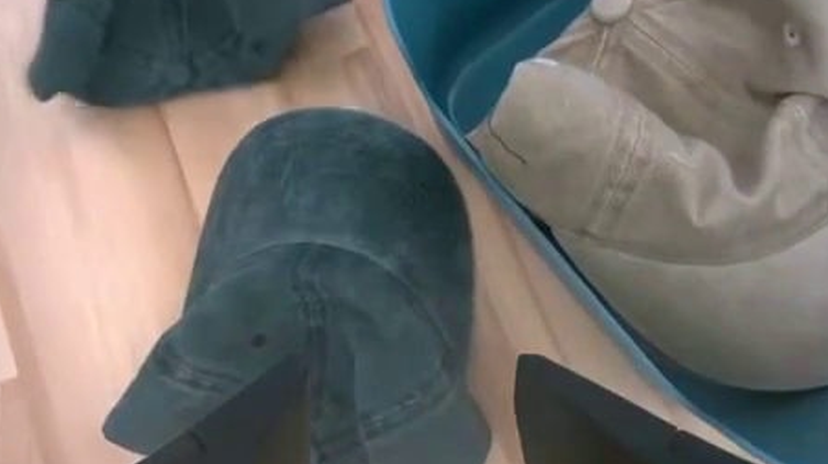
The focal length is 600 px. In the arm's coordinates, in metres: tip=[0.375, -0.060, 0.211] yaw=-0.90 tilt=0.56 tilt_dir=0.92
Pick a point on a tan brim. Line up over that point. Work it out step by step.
Tan brim: pixel (795, 320)
Spot straight below the gripper: (446, 385)
Offset right in the picture: about 0.145 m
Offset up in the picture: about 0.027 m
Picture right, in the arm's axes = (cos(yaw), sin(yaw)) = (cos(-0.90), sin(-0.90)) = (0.622, -0.783)
Picture up, in the arm's axes = (-sin(yaw), cos(yaw)) = (0.783, 0.622)
Move = offset right * picture right + offset up * picture up = 0.145 * (0.622, -0.783) + 0.027 * (0.783, 0.622) = (0.111, -0.097) m
New position = tip + move = (0.375, -0.060) + (0.111, -0.097) = (0.486, -0.157) m
Distance to move = sqrt(0.111^2 + (-0.097)^2) = 0.147 m
Already lined up (within 0.02 m)? 0.147 >= 0.02, so no
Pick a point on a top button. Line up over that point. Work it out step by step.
Top button: pixel (612, 0)
Spot straight below the gripper: (446, 385)
Offset right in the picture: about 0.073 m
Offset up in the picture: about 0.156 m
Picture right, in the arm's axes = (cos(yaw), sin(yaw)) = (cos(-0.90), sin(-0.90)) = (0.622, -0.783)
Picture up, in the arm's axes = (-sin(yaw), cos(yaw)) = (0.783, 0.622)
Move = offset right * picture right + offset up * picture up = 0.073 * (0.622, -0.783) + 0.156 * (0.783, 0.622) = (0.168, 0.040) m
New position = tip + move = (0.375, -0.060) + (0.168, 0.040) = (0.543, -0.020) m
Distance to move = sqrt(0.168^2 + 0.040^2) = 0.173 m
Already lined up (within 0.02 m)? 0.173 >= 0.02, so no
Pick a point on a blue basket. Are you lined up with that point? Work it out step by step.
Blue basket: pixel (485, 0)
Spot straight below the gripper: (446, 385)
Offset right in the picture: about 0.025 m
Offset up in the picture: about 0.205 m
Picture right, in the arm's axes = (cos(yaw), sin(yaw)) = (cos(-0.90), sin(-0.90)) = (0.622, -0.783)
Picture up, in the arm's axes = (-sin(yaw), cos(yaw)) = (0.783, 0.622)
Move = offset right * picture right + offset up * picture up = 0.025 * (0.622, -0.783) + 0.205 * (0.783, 0.622) = (0.176, 0.108) m
New position = tip + move = (0.375, -0.060) + (0.176, 0.108) = (0.551, 0.048) m
Distance to move = sqrt(0.176^2 + 0.108^2) = 0.206 m
Lined up (within 0.02 m)? 0.206 >= 0.02, so no
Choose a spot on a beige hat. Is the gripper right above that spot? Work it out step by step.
Beige hat: pixel (682, 136)
Spot straight below the gripper: (446, 385)
Offset right in the picture: about 0.089 m
Offset up in the picture: about 0.090 m
Picture right, in the arm's axes = (cos(yaw), sin(yaw)) = (cos(-0.90), sin(-0.90)) = (0.622, -0.783)
Picture up, in the arm's axes = (-sin(yaw), cos(yaw)) = (0.783, 0.622)
Move = offset right * picture right + offset up * picture up = 0.089 * (0.622, -0.783) + 0.090 * (0.783, 0.622) = (0.126, -0.014) m
New position = tip + move = (0.375, -0.060) + (0.126, -0.014) = (0.501, -0.074) m
Distance to move = sqrt(0.126^2 + (-0.014)^2) = 0.127 m
Lined up (within 0.02 m)? 0.127 >= 0.02, so no
